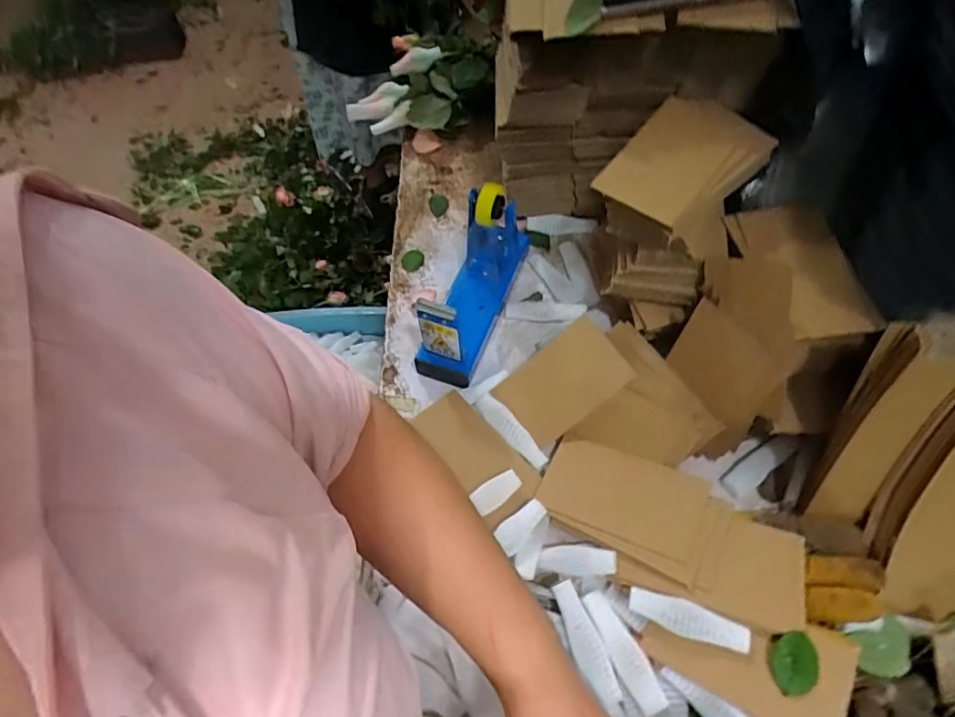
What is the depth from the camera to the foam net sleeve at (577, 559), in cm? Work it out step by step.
Edges: (538, 561), (617, 561)
Physical span across the view ≈ 6.9 cm
Span in pixels = 617 - 538 = 79 px
Focal length ≈ 560 px
Distance = focal length * physical span / span in pixels = 560 * 6.9 / 79 = 48.9 cm
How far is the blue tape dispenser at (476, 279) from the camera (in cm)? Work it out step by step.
Edges: (504, 188), (421, 375)
Physical span across the view ≈ 22.5 cm
Span in pixels = sqrt((504 - 421)^2 + (375 - 188)^2) = 205 px
Distance = focal length * physical span / span in pixels = 560 * 22.5 / 205 = 61.5 cm
